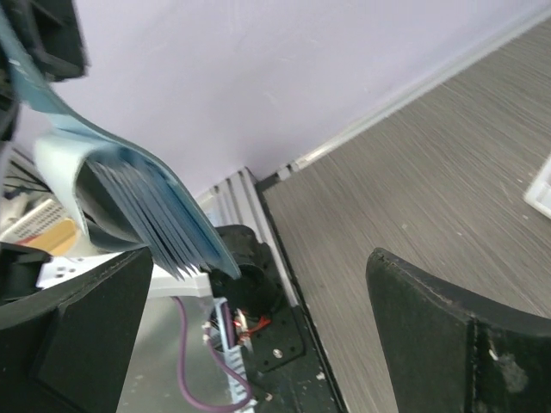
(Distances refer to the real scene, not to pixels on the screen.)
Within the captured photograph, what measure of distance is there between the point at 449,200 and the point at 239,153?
400mm

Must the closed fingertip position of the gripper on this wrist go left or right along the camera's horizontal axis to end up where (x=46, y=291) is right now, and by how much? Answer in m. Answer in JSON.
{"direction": "left", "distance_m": 0.052}

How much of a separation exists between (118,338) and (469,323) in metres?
0.10

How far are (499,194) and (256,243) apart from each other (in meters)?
0.32

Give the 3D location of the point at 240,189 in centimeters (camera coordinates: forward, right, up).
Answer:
(73.3, -6.9, 3.3)

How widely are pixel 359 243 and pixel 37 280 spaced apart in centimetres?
41.0

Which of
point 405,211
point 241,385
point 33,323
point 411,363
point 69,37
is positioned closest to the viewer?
point 33,323

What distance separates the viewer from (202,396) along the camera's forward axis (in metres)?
0.50

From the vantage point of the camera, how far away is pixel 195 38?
58.5 cm

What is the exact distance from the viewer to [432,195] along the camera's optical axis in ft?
1.72

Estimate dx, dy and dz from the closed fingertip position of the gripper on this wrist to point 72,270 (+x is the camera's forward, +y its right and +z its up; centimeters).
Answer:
(27.3, -22.8, -5.5)

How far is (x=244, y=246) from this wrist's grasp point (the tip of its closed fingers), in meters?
0.30

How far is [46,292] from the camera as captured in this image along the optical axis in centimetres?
9.5

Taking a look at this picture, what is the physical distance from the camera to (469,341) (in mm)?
77

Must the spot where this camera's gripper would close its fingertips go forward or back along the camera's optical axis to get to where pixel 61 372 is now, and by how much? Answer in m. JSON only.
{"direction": "back", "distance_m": 0.066}

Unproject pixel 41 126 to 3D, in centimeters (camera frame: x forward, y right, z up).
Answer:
(59.9, -38.6, 13.3)

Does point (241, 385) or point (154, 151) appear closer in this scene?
point (241, 385)

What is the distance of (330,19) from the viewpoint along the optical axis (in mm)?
623

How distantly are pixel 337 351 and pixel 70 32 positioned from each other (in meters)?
0.42

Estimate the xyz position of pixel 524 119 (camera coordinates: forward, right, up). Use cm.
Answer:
(52.6, 34.6, 12.1)

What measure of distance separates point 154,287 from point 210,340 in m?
0.16

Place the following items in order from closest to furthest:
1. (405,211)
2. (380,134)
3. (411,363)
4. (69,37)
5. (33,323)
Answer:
(33,323), (411,363), (69,37), (405,211), (380,134)

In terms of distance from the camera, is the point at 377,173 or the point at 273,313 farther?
the point at 377,173

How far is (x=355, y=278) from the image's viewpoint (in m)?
0.50

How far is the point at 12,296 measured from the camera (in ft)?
1.26

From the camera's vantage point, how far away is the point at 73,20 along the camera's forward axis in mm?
188

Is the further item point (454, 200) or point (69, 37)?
point (454, 200)
